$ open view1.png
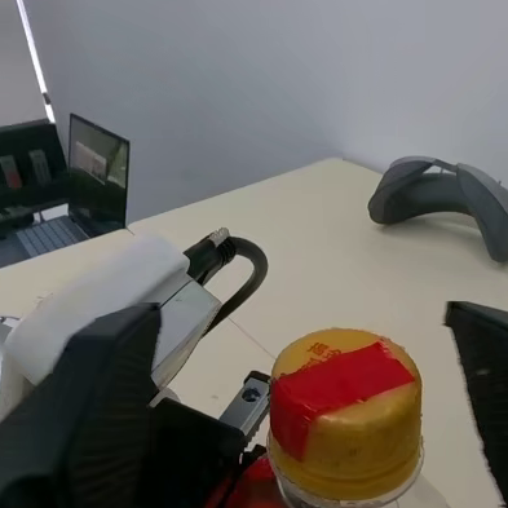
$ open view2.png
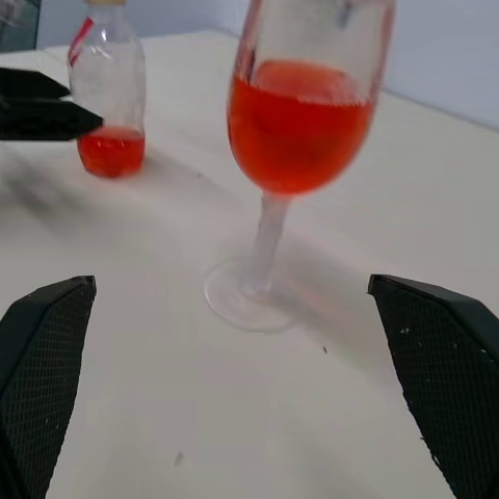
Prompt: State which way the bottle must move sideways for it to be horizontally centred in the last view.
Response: Right

